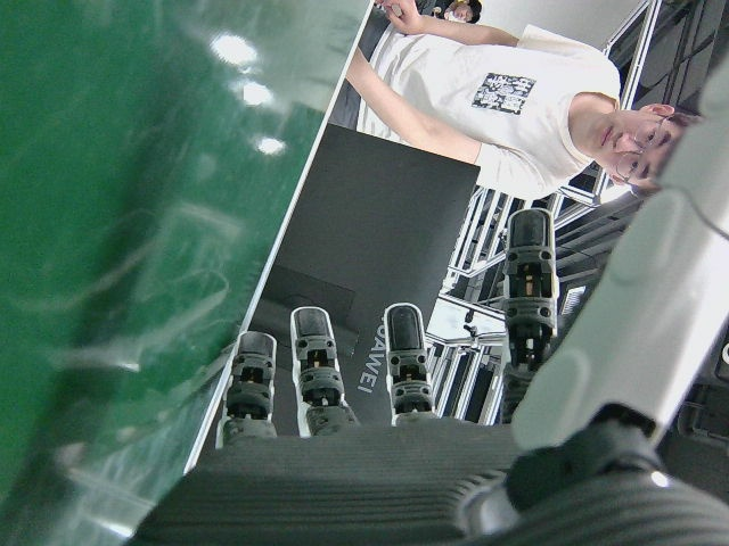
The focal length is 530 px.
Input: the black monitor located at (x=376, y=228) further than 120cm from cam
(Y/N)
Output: N.
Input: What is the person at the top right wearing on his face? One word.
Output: Glasses
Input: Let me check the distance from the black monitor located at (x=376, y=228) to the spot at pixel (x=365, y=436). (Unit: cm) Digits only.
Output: 60.3
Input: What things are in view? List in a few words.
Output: Robot hand, Huawei device, people, green surface, metal frames
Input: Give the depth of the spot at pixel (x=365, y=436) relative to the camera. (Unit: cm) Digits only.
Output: 9.2
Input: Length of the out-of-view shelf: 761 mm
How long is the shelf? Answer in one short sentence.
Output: The shelf is 761 mm long.
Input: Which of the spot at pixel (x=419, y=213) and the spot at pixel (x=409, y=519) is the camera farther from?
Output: spot at pixel (x=419, y=213)
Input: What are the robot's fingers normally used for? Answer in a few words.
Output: Gripping and holding objects
